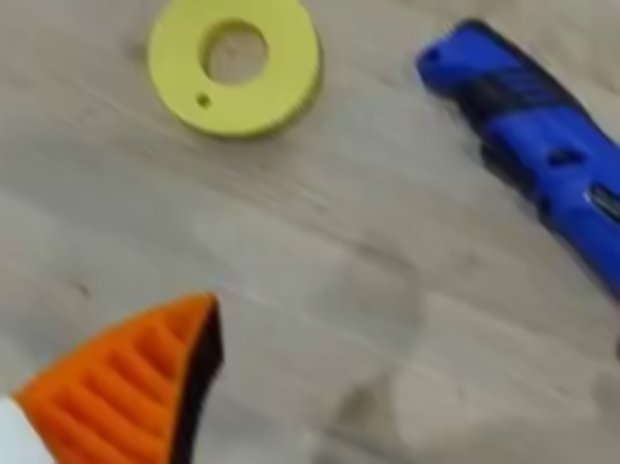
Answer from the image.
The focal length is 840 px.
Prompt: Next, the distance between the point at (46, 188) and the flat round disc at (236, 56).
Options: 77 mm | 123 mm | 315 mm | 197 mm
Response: 123 mm

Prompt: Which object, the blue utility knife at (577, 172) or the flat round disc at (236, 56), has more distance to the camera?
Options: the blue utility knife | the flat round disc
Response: the flat round disc

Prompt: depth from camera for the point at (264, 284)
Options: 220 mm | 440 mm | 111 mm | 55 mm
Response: 440 mm

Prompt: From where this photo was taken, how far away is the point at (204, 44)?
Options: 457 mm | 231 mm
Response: 457 mm

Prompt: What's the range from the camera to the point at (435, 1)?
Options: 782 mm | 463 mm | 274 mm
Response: 463 mm

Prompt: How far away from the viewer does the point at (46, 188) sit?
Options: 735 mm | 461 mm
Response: 461 mm

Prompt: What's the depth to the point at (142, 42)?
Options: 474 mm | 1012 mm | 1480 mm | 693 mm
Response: 474 mm

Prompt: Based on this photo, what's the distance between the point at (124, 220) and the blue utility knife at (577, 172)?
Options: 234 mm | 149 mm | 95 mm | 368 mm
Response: 234 mm

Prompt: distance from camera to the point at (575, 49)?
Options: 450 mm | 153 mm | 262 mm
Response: 450 mm

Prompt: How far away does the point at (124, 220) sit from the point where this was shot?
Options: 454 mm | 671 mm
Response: 454 mm

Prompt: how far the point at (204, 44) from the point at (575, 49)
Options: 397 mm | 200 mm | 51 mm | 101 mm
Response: 200 mm

